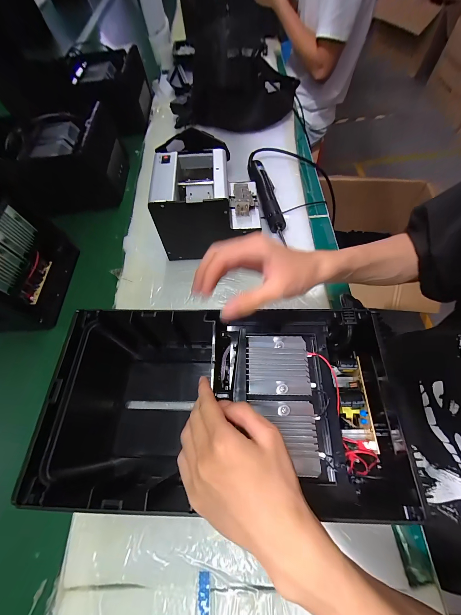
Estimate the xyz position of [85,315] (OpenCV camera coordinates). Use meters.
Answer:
(-0.178, 0.010, 0.300)

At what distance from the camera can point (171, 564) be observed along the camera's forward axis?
0.29 meters

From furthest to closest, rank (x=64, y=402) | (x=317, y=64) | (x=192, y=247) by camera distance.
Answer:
(x=317, y=64)
(x=192, y=247)
(x=64, y=402)

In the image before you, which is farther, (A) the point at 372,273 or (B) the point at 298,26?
(B) the point at 298,26

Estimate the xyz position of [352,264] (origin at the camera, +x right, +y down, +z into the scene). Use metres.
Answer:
(0.138, -0.049, 0.277)

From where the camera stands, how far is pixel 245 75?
0.59 meters

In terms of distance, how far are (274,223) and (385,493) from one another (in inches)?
17.71

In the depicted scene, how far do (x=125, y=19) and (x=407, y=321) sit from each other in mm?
2555

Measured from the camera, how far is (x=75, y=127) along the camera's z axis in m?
0.58

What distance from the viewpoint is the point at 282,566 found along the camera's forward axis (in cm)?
16.5

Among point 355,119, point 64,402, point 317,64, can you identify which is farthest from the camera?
point 355,119

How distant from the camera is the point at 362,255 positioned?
11.19 inches

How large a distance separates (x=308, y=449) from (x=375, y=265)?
22.8 cm

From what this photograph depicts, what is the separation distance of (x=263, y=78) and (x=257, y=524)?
84.1 centimetres

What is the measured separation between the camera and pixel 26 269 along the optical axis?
0.44m

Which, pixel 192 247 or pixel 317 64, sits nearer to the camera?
pixel 192 247

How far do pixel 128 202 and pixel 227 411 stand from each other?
56.3cm

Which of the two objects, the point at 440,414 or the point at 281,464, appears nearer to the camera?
the point at 281,464

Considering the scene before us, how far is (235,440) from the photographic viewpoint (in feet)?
0.62

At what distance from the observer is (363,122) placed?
80.44 inches

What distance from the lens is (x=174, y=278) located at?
476 millimetres

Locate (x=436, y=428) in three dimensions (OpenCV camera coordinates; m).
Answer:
(0.234, 0.138, 0.278)

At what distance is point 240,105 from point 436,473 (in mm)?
876
